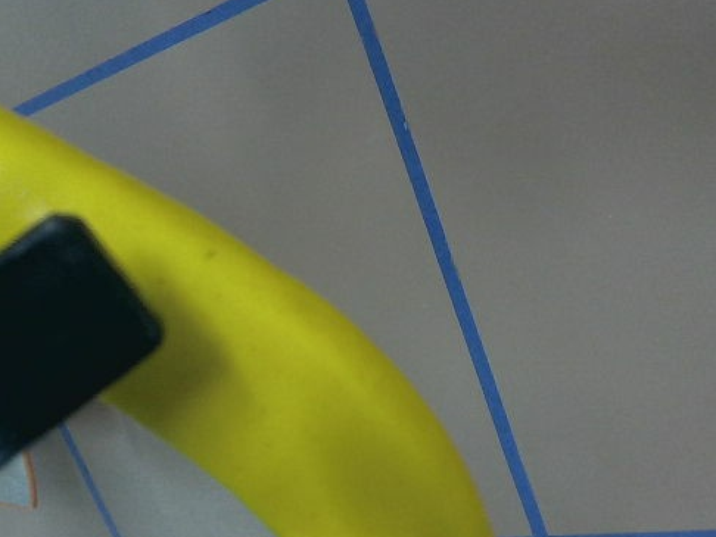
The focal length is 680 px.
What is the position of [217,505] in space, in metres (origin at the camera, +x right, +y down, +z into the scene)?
(-0.119, 0.200, 0.582)

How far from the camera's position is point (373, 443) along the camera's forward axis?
10.2 centimetres

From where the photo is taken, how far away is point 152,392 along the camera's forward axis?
0.101m

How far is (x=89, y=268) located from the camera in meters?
0.085

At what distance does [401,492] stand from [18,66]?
49.7 cm

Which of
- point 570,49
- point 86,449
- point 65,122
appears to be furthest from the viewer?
point 86,449

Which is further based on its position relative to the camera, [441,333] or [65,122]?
[65,122]

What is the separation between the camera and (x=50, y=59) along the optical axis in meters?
0.476

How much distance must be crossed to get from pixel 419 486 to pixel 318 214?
34.6 cm

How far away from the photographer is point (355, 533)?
0.102m

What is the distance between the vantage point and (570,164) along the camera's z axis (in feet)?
1.216

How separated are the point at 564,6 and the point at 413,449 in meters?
0.304

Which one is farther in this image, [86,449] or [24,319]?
[86,449]

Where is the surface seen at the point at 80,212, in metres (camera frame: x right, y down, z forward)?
(-0.041, -0.008, 0.100)

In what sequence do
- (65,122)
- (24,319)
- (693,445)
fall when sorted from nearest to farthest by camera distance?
(24,319)
(693,445)
(65,122)

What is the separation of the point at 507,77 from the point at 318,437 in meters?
0.308

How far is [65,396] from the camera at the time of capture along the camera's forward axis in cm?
8.6

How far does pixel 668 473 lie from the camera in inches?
16.43

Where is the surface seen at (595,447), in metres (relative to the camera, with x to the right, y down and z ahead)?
(0.148, 0.112, 0.429)

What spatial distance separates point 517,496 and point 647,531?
0.267ft

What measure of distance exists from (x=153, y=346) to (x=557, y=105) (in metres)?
0.320

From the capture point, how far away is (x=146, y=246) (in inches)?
3.97
